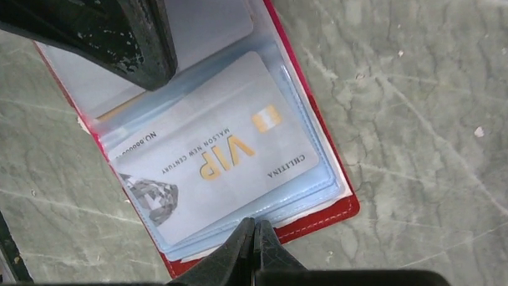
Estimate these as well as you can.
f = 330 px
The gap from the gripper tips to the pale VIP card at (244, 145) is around 0.036 meters.
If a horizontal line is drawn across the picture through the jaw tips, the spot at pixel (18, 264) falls below it.
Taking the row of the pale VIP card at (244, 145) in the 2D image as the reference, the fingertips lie below it.
